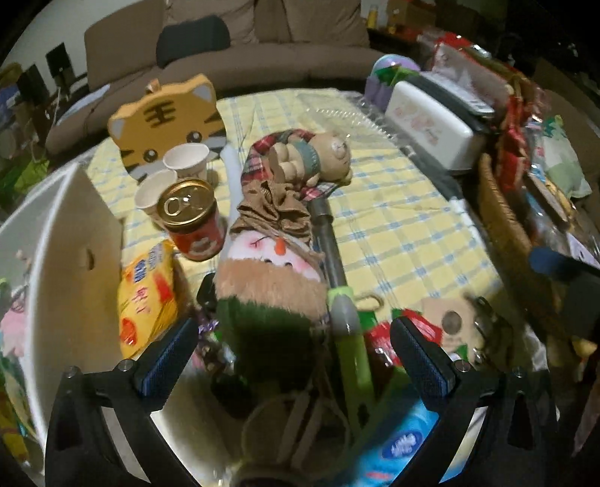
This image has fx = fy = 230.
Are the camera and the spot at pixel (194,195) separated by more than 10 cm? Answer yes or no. Yes
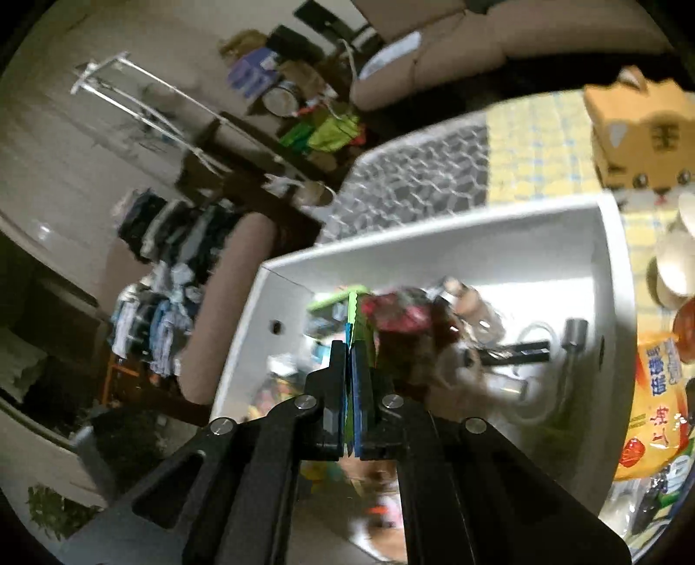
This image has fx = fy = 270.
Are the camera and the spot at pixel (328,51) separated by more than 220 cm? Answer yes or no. No
